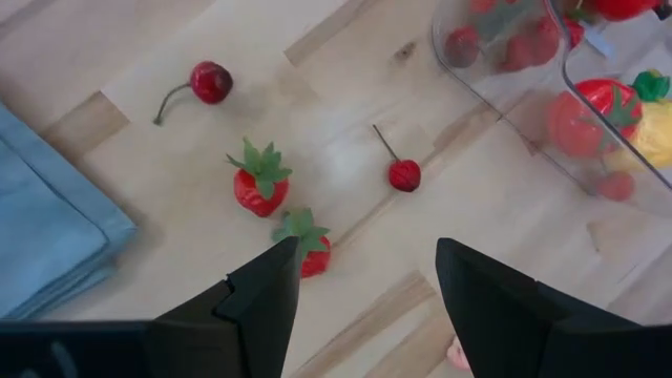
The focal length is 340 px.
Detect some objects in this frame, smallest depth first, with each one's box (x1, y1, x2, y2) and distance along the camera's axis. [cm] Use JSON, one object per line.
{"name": "blue cloth", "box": [0, 104, 135, 319], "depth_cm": 18.3}
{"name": "red cherry", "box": [153, 61, 233, 125], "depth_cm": 18.5}
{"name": "red strawberry", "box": [227, 138, 292, 217], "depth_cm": 18.8}
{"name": "red strawberry", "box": [272, 208, 331, 278], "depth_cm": 20.7}
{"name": "clear plastic container", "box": [432, 0, 672, 217], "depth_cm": 21.9}
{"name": "red strawberry", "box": [373, 125, 421, 192], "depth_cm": 22.8}
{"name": "red strawberry", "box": [499, 34, 533, 72], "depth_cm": 23.0}
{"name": "red tomato", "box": [548, 79, 642, 159], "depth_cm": 23.4}
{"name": "red strawberry", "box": [444, 26, 479, 68], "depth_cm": 23.5}
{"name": "red strawberry", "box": [564, 18, 585, 49], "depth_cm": 23.9}
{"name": "red tomato", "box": [596, 171, 635, 202], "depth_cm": 27.4}

